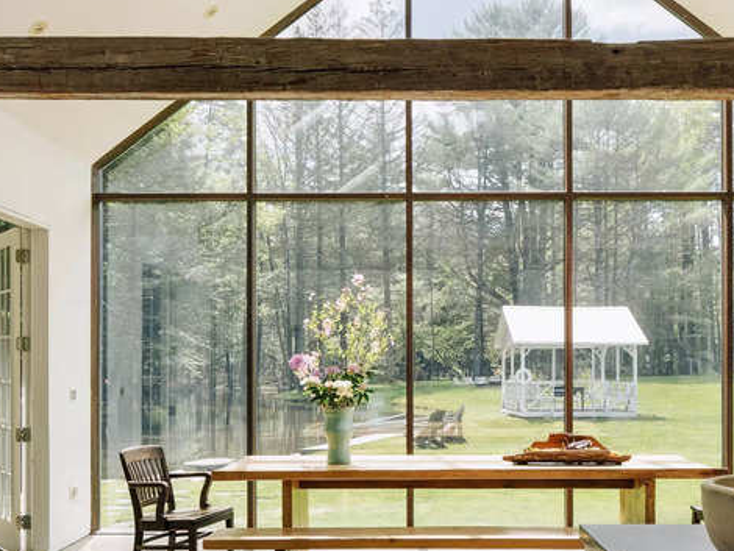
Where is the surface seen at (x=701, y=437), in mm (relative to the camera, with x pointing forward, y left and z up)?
(6559, -2386, -1157)

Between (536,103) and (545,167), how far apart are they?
0.47 metres

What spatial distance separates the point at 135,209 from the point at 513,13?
311 cm

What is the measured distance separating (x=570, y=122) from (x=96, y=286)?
12.0ft

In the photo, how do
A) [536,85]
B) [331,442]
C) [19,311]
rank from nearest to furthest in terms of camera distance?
[536,85]
[331,442]
[19,311]

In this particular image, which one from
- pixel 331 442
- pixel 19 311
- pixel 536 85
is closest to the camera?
pixel 536 85

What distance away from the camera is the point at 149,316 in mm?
6891

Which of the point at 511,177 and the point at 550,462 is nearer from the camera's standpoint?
the point at 550,462

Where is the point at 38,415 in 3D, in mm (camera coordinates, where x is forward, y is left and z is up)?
(6161, 2142, -918)

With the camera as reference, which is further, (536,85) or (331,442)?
(331,442)

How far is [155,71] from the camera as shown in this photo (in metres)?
4.39

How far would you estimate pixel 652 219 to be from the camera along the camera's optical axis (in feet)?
21.8

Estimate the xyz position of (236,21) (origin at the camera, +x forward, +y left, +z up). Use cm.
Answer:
(637, 87, 171)

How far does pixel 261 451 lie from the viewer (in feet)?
22.0

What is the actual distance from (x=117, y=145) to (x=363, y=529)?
137 inches

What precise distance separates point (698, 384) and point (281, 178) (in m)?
3.34

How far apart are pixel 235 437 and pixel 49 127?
8.11 ft

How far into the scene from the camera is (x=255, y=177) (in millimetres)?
6840

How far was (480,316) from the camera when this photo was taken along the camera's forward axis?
667cm

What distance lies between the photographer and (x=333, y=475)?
16.4 ft

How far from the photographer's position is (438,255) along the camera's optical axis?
6.72 metres

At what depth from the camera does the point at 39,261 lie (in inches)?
245

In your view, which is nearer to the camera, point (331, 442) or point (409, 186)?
point (331, 442)
